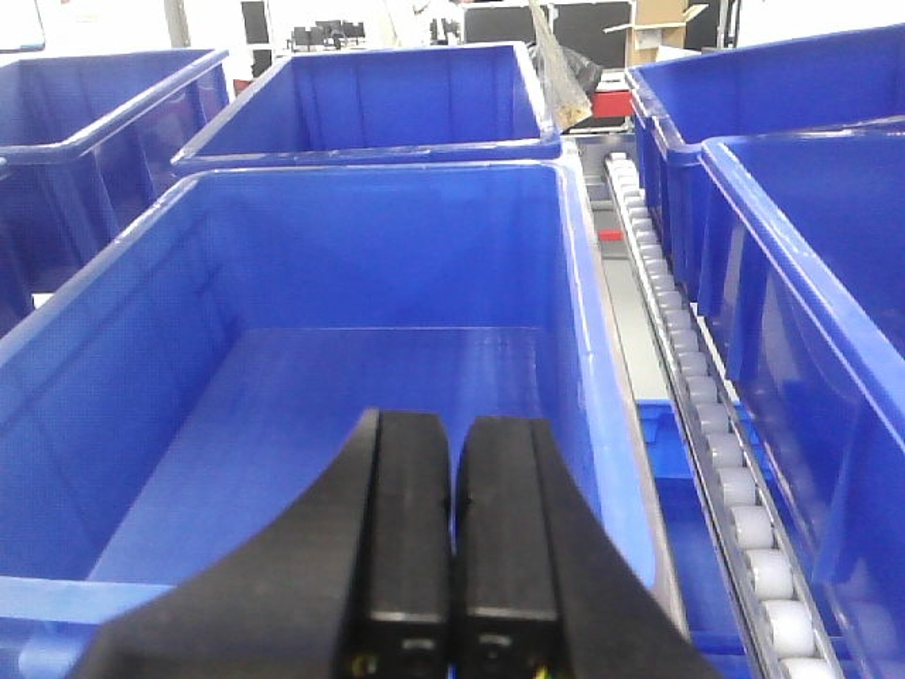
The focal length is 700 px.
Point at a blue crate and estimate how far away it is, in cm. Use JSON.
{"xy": [467, 102], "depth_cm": 105.5}
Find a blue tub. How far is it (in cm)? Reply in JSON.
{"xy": [184, 388], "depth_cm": 56.5}
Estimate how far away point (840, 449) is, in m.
0.376
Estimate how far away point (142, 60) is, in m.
1.106
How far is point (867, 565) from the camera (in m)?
0.352
